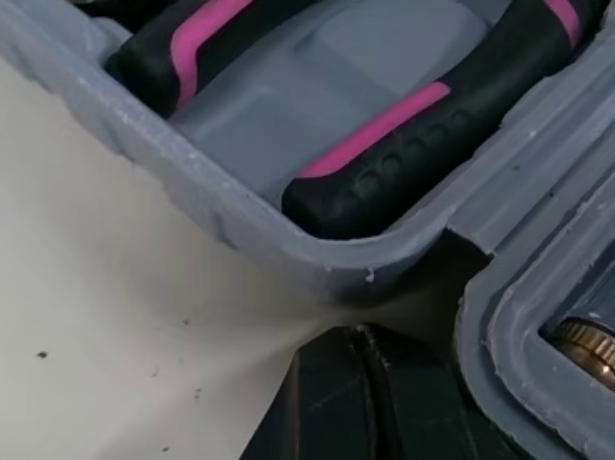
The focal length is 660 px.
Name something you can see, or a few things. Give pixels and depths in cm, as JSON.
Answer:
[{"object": "pink-and-black pliers", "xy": [496, 94], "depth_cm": 9.9}]

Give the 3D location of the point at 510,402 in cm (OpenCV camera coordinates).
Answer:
(2.3, 2.0, 7.4)

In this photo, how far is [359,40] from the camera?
0.117 meters

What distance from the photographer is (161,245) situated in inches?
3.97

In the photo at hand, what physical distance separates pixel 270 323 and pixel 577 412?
0.043m

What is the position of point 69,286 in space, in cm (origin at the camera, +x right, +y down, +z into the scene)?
(-3.6, 0.9, 9.9)

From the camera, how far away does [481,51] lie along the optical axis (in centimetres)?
10.5

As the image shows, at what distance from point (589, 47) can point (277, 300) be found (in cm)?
6.2

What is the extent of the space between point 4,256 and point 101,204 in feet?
0.055

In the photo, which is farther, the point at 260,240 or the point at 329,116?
the point at 329,116

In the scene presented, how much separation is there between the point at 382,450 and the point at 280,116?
0.203 feet

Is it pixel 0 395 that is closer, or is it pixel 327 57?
pixel 0 395

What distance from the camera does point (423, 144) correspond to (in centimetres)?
9.4

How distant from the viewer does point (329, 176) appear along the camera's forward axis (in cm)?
9.2

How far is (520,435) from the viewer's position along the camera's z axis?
72mm

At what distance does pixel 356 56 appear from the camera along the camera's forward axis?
11.6cm

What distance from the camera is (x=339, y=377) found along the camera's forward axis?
0.259ft
